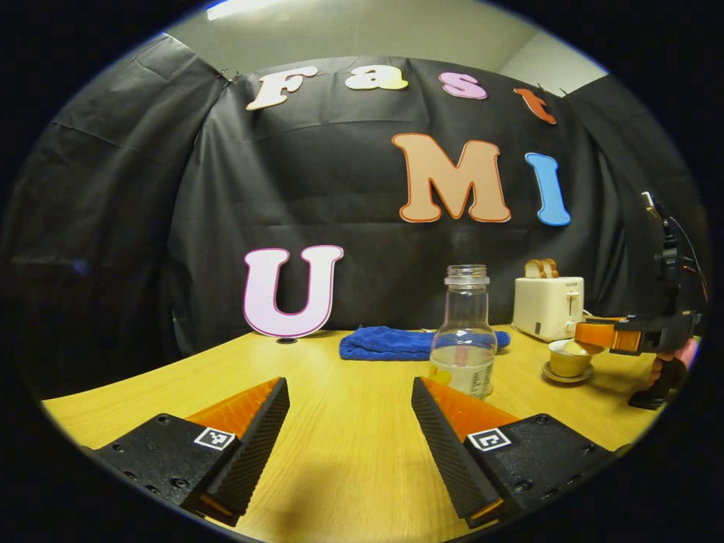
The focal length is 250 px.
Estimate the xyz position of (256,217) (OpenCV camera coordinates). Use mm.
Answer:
(-307, -182, 646)

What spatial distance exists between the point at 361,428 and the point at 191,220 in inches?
30.34

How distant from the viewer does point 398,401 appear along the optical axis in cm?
25.7

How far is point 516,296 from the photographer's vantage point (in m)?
0.593

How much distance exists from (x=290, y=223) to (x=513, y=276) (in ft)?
2.241

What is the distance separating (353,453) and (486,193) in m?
0.739

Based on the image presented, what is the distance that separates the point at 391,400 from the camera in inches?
10.24

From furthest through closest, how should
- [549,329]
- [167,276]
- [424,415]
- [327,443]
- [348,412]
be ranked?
1. [167,276]
2. [549,329]
3. [348,412]
4. [327,443]
5. [424,415]

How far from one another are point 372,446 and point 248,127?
99.5 centimetres

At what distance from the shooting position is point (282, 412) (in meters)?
0.112

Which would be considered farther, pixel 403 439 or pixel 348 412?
pixel 348 412

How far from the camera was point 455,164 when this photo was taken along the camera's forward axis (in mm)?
613

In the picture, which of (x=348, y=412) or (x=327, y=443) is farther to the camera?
(x=348, y=412)

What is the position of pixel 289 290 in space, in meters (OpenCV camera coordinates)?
(-0.204, 0.061, 0.655)

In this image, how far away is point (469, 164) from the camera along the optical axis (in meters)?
0.609

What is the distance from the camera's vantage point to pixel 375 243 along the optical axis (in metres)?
0.657

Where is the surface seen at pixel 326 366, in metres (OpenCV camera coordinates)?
(-0.060, 0.189, 0.388)

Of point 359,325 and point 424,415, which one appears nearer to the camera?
point 424,415

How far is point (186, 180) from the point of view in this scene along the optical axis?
61.2cm

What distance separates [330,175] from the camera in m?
0.649

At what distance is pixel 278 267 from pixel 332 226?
19.8 centimetres

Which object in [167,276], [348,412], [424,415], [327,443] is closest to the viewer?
[424,415]

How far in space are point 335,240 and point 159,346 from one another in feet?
2.247
